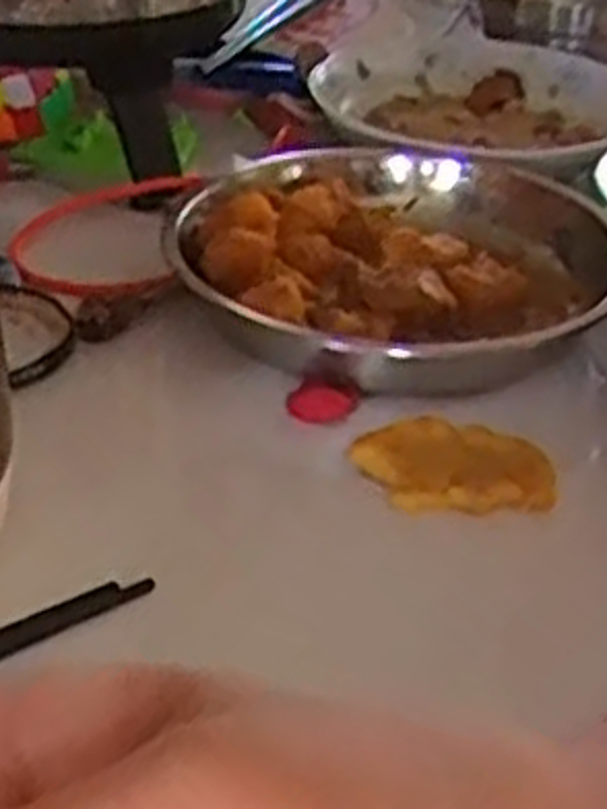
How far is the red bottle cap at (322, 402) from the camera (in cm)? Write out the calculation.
Opposite edges: (288, 395), (352, 412)
True size ≈ 2.7 cm
Size in pixels = sqrt((352 - 288)^2 + (412 - 395)^2) = 66 px
Focal length ≈ 1390 px
Depth = focal length * true size / size in pixels = 1390 * 2.7 / 66 = 56.9 cm
